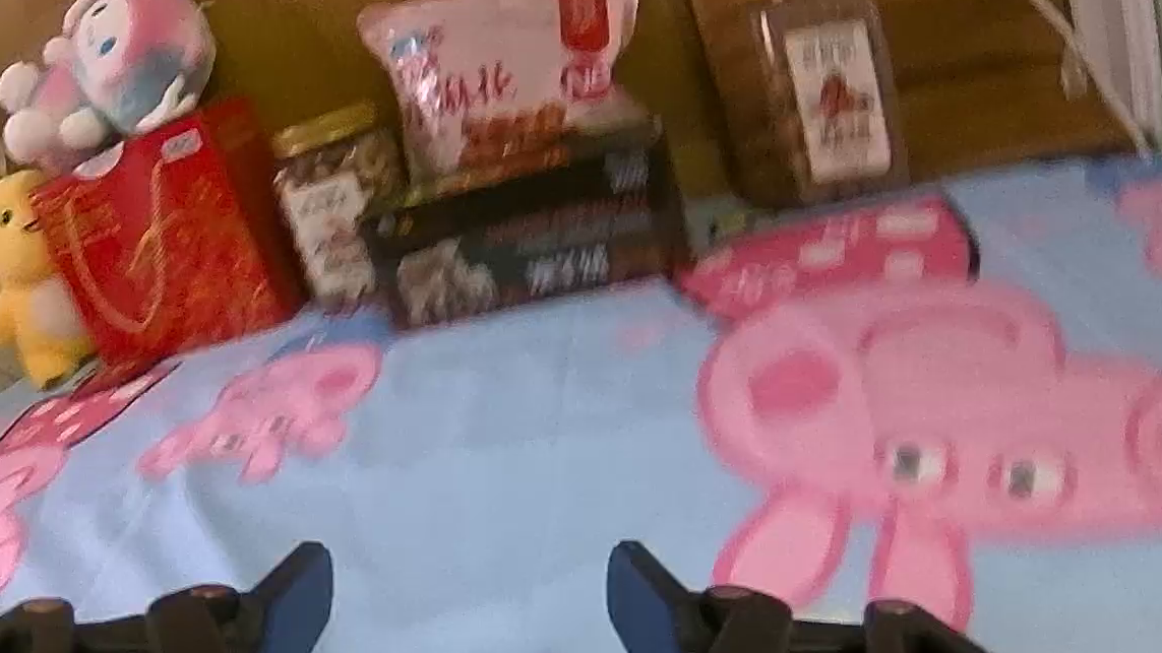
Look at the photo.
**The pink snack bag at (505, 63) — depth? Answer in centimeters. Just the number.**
54.9

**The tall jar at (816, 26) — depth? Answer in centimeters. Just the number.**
40.7

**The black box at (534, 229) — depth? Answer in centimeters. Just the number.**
44.2

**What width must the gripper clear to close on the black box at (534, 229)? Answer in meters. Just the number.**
0.083

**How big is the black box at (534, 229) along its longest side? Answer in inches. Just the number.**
7.6

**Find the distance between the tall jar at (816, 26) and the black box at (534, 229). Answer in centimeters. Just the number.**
22.9

